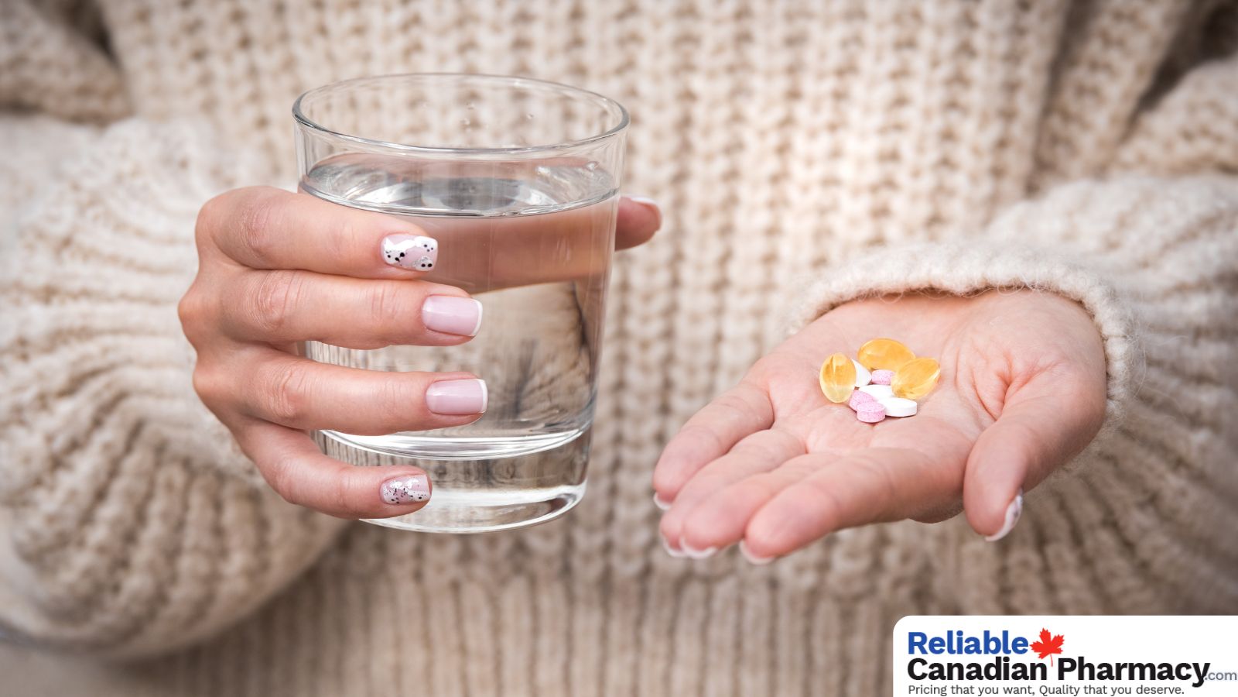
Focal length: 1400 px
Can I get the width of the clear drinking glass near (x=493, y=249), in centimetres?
approx. 7.5 centimetres

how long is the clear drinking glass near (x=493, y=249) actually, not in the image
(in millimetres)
approx. 105 millimetres

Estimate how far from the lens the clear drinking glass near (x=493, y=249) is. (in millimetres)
approx. 308 millimetres

